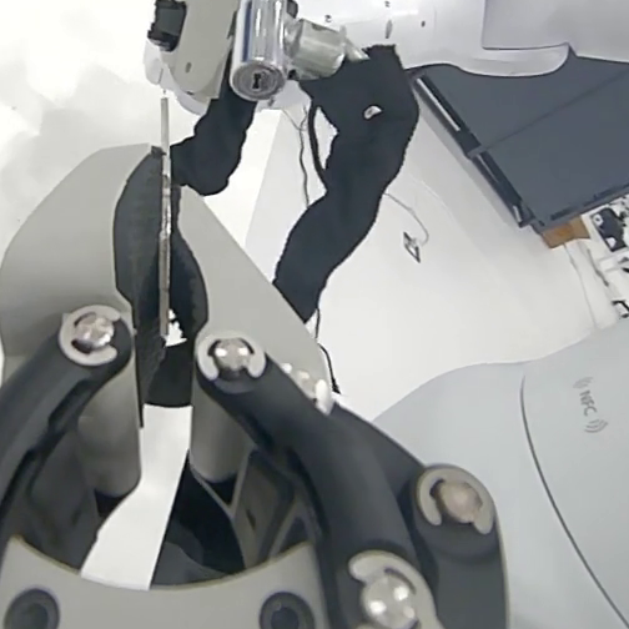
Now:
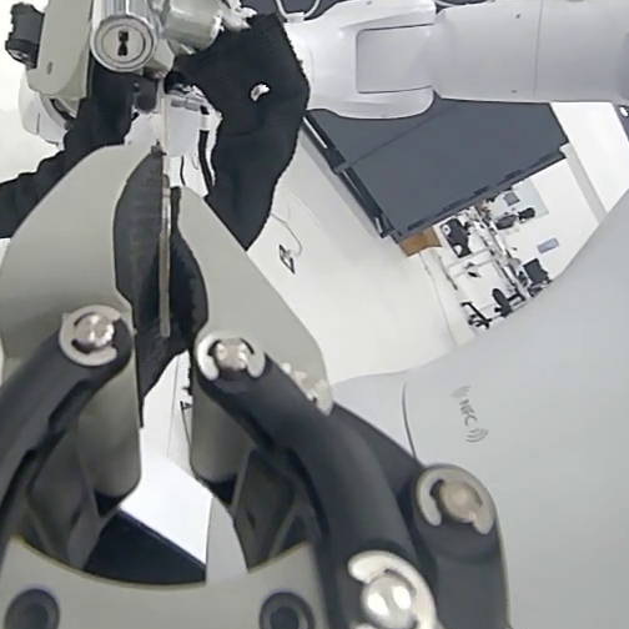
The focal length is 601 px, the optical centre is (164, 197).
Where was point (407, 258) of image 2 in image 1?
[549, 251]
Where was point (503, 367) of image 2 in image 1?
[626, 360]
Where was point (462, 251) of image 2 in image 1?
[616, 244]
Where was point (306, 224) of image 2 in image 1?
[434, 210]
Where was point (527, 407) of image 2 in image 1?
out of view
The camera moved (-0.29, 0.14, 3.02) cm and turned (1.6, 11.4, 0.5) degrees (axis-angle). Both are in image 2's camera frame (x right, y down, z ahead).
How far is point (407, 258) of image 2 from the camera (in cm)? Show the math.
Match in image 1: (549, 251)
Lens distortion: too large to triangulate
Depth by eye ~ 505.0 cm
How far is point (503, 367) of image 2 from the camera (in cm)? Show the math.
Match in image 1: (626, 360)
Lens distortion: too large to triangulate
Depth by eye ~ 36.0 cm
